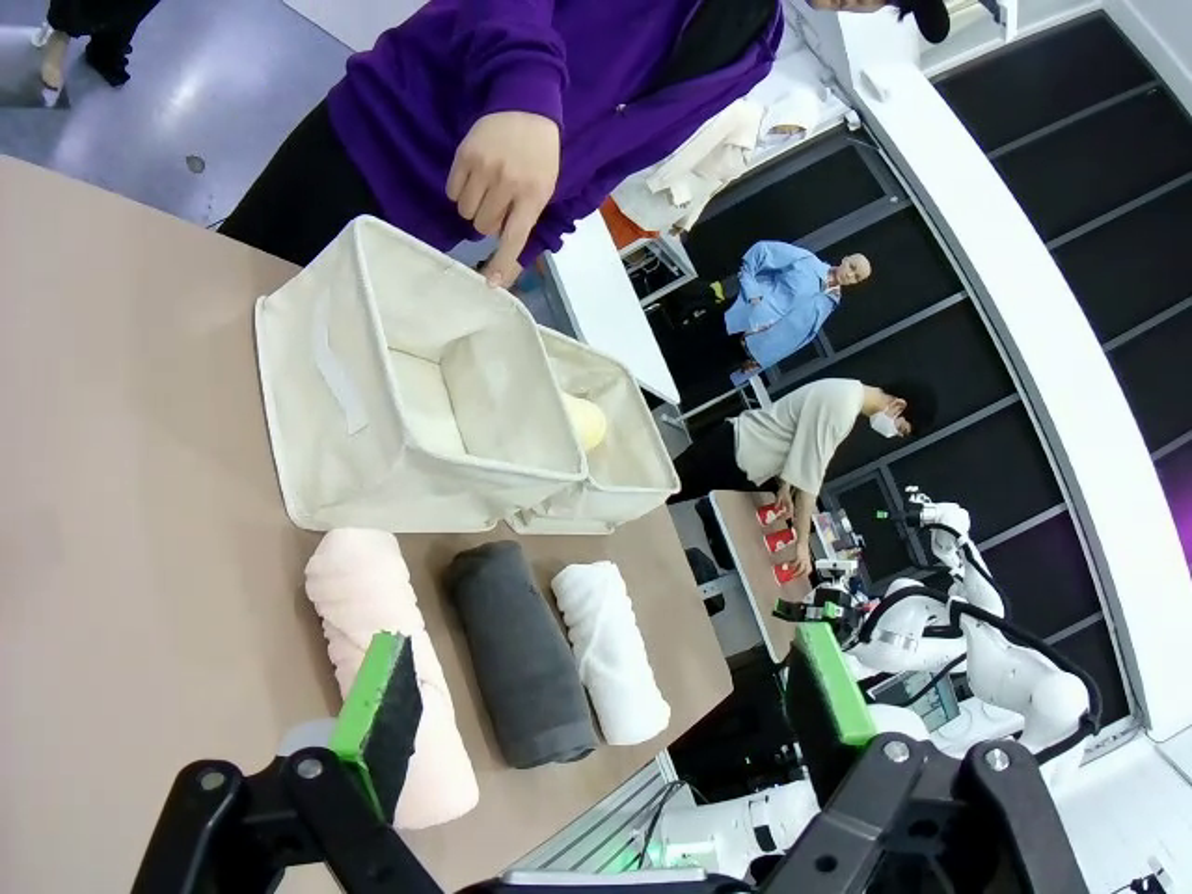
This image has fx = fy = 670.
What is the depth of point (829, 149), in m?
4.25
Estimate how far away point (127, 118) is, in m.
1.29
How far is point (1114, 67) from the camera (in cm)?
321.3
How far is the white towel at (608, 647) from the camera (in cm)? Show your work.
Physical size ≈ 21.0 cm
Endpoints: (579, 564), (642, 742)
Size in pixels = √((642 - 579)² + (742 - 564)²) = 189 px
Depth = focal length × physical size / size in pixels = 670 × 21.0 / 189 = 74.4 cm
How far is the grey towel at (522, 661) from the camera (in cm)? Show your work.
Physical size ≈ 19.9 cm
Endpoints: (484, 547), (555, 760)
Size in pixels = √((555 - 484)² + (760 - 547)²) = 225 px
Depth = focal length × physical size / size in pixels = 670 × 19.9 / 225 = 59.3 cm
